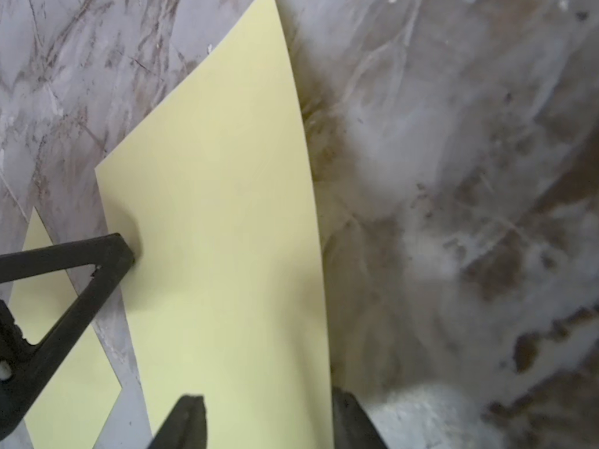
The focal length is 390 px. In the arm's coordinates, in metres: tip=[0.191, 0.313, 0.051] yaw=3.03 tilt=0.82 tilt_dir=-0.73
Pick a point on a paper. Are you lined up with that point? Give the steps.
Paper: at (207, 190)
Spot straight below the gripper: (348, 362)
Gap right in the picture ≈ -0.063 m
Gap up in the picture ≈ 0.049 m
Picture right, in the arm's axes = (cos(yaw), sin(yaw)) = (cos(3.03), sin(3.03)) = (-0.994, 0.111)
Picture up, in the arm's axes = (-sin(yaw), cos(yaw)) = (-0.111, -0.994)
Move = gap right × picture right + gap up × picture up = -0.063 × (-0.994, 0.111) + 0.049 × (-0.111, -0.994) = (0.057, -0.056) m
Target = tip + move = (0.191, 0.313) + (0.057, -0.056) = (0.248, 0.257) m
Length of the move = √(0.057² + (-0.056)²) = 0.080 m
Lined up (within 0.02 m)? 0.080 ≥ 0.02, so no
